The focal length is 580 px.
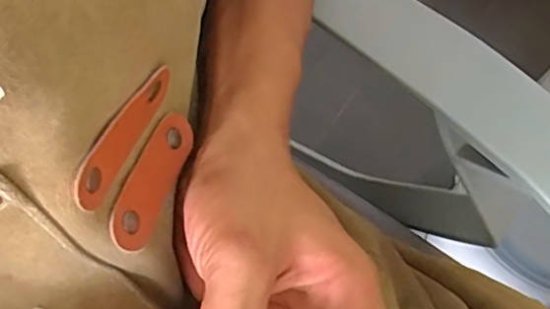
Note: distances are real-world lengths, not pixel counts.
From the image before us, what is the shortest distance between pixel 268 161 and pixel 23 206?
3.67 inches

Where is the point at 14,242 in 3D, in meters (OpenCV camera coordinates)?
(-0.091, 0.031, 0.201)

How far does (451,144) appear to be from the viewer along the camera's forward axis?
1.198ft

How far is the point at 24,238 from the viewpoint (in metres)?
0.201

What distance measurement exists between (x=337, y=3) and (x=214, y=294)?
0.783 feet

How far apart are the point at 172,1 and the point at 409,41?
0.191m

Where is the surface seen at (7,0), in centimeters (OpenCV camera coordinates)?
(-7.6, -4.4, 16.3)

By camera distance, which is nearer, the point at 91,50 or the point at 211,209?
the point at 91,50

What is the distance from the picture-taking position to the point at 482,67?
357 millimetres

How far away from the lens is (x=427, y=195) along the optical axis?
49.7 centimetres

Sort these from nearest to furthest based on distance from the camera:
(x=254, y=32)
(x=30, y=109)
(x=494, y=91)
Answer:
1. (x=30, y=109)
2. (x=254, y=32)
3. (x=494, y=91)

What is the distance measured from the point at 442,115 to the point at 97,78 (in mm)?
226

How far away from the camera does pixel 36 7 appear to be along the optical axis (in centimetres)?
17.0

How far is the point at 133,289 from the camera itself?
0.800ft

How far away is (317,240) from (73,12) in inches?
4.66

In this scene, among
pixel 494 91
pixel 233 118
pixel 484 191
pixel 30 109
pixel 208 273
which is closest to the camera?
pixel 30 109

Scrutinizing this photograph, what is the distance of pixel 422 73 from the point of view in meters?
0.352

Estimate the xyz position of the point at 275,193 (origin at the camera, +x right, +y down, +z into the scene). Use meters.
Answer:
(0.000, 0.015, 0.226)

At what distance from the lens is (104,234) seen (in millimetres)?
210

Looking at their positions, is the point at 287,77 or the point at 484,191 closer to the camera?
the point at 287,77

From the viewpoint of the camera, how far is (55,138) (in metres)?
0.182

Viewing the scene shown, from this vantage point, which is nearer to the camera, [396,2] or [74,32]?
[74,32]

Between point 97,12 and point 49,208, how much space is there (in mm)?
68
